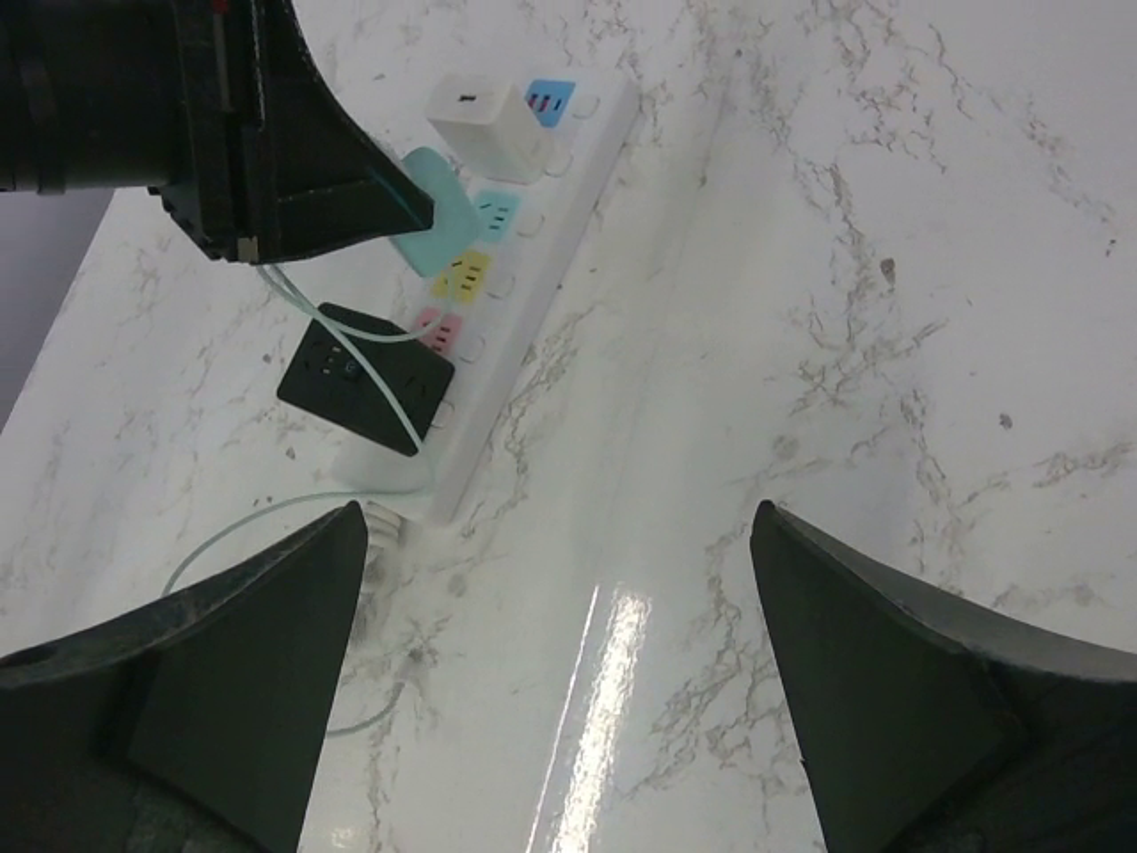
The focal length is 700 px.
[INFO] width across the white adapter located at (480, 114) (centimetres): 7.5
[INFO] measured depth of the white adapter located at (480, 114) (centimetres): 37.9
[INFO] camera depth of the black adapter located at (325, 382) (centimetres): 35.6
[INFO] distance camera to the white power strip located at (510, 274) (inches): 16.1
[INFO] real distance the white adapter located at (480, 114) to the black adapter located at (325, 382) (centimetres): 16.9
